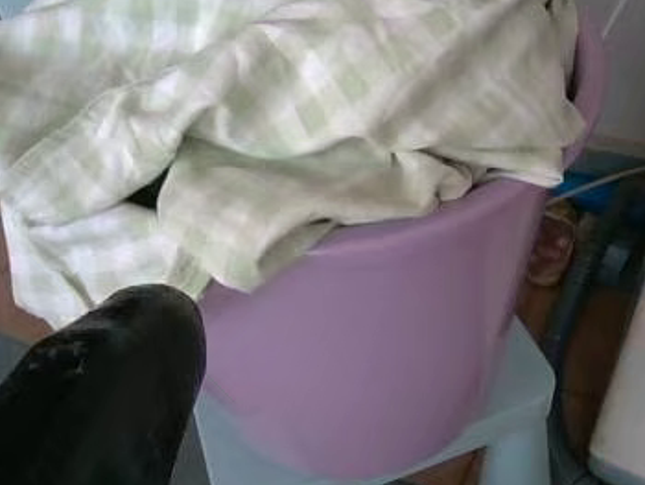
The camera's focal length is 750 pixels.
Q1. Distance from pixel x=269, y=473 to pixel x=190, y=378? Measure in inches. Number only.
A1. 20.5

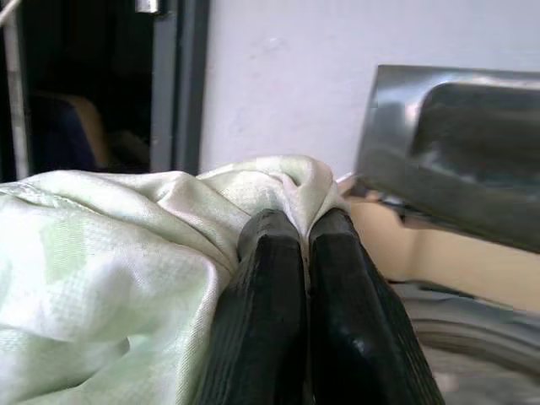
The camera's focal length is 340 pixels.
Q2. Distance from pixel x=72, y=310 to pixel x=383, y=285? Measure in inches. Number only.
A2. 2.4

